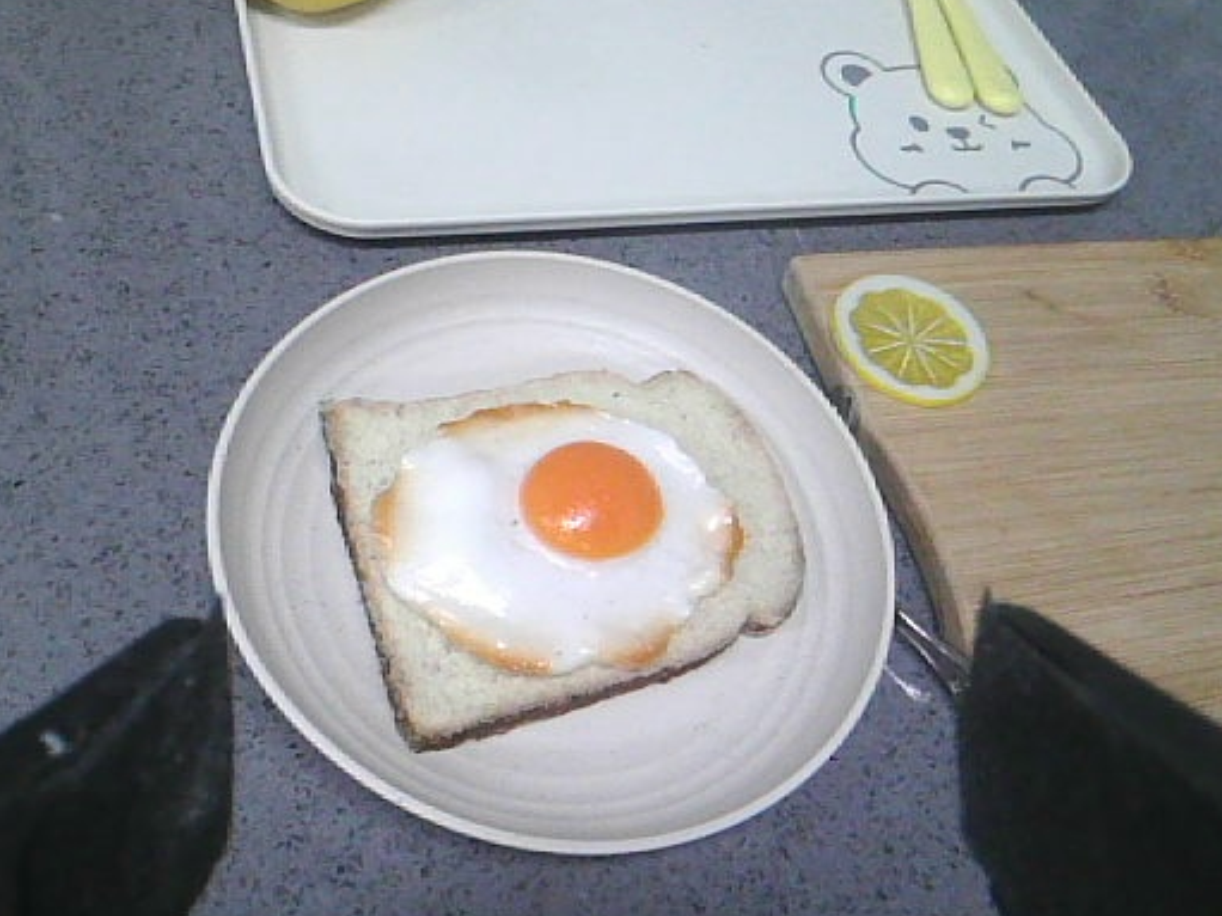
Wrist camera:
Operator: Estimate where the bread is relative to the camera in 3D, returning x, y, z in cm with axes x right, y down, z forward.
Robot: (-3.7, 7.4, 30.4)
